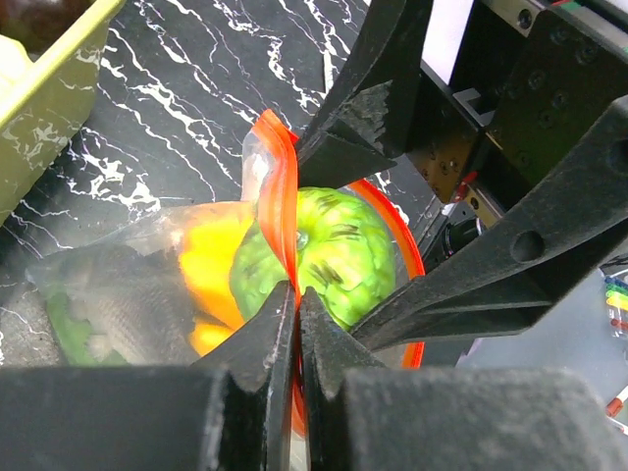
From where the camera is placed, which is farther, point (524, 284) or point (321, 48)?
point (321, 48)

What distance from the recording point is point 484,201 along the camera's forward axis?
0.188 m

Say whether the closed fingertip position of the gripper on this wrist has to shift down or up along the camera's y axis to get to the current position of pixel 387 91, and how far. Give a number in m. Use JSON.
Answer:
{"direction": "up", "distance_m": 0.079}

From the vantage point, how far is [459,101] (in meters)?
0.170

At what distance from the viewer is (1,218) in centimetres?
29.2

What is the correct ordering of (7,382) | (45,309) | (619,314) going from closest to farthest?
(7,382) < (45,309) < (619,314)

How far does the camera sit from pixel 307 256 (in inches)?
6.34

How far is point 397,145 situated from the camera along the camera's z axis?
0.206 metres

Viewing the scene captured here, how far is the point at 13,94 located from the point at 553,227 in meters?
0.238

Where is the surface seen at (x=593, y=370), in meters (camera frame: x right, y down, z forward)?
(0.408, 0.197, 0.622)

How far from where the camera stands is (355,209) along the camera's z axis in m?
0.173

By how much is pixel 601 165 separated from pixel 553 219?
0.059ft

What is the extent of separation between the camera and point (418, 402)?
0.107 feet

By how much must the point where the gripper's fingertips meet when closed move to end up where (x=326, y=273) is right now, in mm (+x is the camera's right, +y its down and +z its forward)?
(10, -6, 7)

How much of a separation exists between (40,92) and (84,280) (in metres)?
0.157

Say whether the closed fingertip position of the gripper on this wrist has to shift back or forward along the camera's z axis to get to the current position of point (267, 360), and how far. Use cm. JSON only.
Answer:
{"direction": "back", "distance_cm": 6.8}

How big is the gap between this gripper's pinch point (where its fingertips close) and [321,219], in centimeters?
3.4

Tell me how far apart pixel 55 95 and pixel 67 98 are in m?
0.027

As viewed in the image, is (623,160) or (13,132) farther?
(13,132)

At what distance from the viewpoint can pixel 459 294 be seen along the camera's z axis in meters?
0.148

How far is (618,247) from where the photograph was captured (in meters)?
0.121

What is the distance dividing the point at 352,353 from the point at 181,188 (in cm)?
35.9

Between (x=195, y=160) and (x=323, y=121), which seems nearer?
(x=323, y=121)

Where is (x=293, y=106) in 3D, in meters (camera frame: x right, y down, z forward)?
(-0.025, -0.157, 0.518)

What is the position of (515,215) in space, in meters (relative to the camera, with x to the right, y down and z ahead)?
(0.058, -0.006, 0.123)

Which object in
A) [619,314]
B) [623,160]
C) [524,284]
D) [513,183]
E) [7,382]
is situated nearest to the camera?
[7,382]

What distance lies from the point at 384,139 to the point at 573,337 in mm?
586
